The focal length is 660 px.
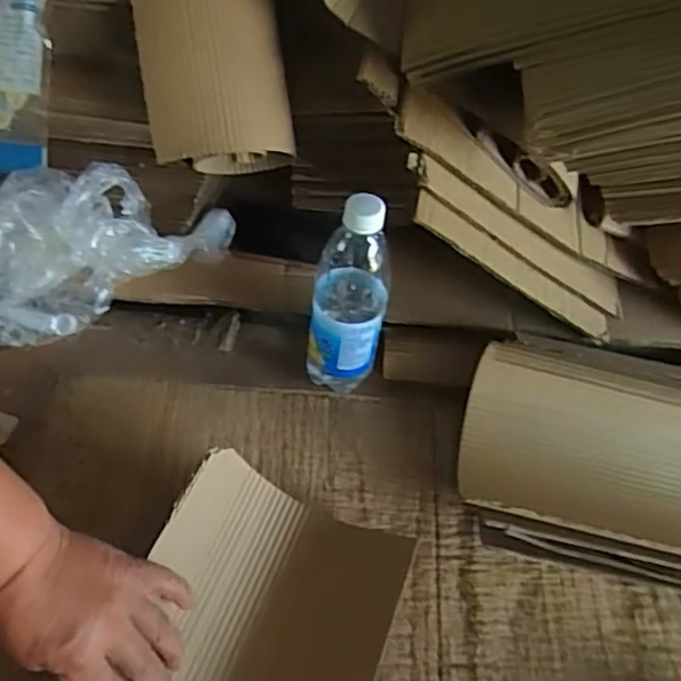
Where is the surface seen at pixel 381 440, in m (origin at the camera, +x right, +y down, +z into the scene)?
(0.040, 0.096, 0.654)

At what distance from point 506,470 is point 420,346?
0.487ft

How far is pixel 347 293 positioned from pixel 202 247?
15.7 centimetres

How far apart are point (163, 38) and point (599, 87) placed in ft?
1.30

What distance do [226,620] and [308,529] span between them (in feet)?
0.33

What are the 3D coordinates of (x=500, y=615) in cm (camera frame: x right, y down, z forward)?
(13.6, 23.1, 57.6)

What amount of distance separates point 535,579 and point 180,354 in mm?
398

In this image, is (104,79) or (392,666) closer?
(392,666)

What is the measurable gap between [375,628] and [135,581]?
192 mm

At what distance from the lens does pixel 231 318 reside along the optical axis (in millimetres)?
707

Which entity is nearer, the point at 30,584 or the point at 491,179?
the point at 30,584

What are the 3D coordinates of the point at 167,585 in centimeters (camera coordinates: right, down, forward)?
(-12.2, 17.3, 48.5)

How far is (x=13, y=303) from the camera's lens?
663mm

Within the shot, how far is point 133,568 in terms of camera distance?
471mm

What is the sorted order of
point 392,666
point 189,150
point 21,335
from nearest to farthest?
1. point 392,666
2. point 189,150
3. point 21,335

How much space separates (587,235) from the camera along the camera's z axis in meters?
0.72

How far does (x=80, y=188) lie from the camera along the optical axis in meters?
0.61

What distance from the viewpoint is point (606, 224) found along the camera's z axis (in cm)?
69.1

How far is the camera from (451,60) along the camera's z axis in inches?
21.66

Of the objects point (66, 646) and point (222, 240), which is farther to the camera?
point (222, 240)

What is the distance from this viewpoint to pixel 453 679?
54.4 cm

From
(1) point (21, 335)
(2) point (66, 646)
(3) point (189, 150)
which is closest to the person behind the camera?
(2) point (66, 646)

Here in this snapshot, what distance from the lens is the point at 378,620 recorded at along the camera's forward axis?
0.54m
